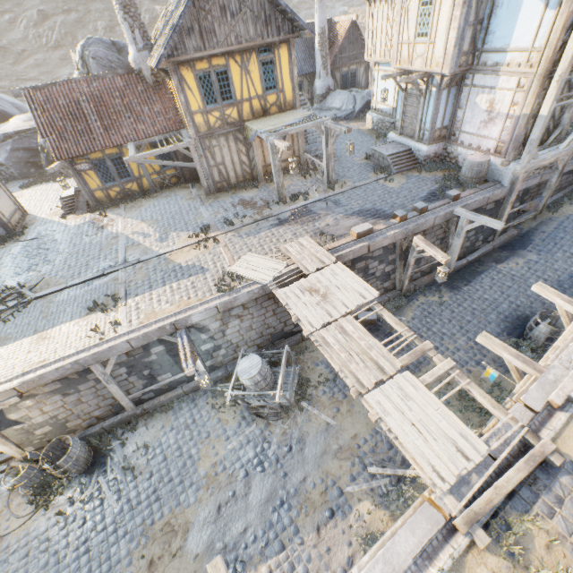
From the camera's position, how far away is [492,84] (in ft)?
38.1

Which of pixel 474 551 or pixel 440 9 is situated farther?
pixel 440 9

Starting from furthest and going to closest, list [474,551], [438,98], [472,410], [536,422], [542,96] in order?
[438,98] → [542,96] → [472,410] → [536,422] → [474,551]

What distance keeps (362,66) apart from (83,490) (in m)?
33.3

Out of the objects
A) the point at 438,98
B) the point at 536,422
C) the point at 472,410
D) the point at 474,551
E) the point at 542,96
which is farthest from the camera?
the point at 438,98

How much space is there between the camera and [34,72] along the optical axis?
4834 cm

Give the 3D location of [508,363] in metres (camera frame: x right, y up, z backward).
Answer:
(5.37, -1.85, -6.91)

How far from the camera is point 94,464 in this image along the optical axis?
951cm

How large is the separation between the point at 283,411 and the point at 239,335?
10.3 ft

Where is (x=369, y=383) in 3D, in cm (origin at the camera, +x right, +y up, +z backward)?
(190, -223, -656)

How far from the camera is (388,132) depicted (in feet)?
62.4

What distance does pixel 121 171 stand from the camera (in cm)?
1623

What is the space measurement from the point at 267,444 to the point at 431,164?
1480 cm

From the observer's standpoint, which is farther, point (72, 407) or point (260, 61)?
point (260, 61)

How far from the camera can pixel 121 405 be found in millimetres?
10125

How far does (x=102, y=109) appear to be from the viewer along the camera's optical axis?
1515cm

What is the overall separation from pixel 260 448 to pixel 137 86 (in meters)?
18.8

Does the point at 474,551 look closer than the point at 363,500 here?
Yes

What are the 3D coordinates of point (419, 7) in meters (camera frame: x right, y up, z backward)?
(5.66, 11.88, -12.20)

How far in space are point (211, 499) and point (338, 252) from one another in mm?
8804

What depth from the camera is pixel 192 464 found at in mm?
9102

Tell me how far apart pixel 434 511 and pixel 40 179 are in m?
29.9

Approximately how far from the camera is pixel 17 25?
185 ft
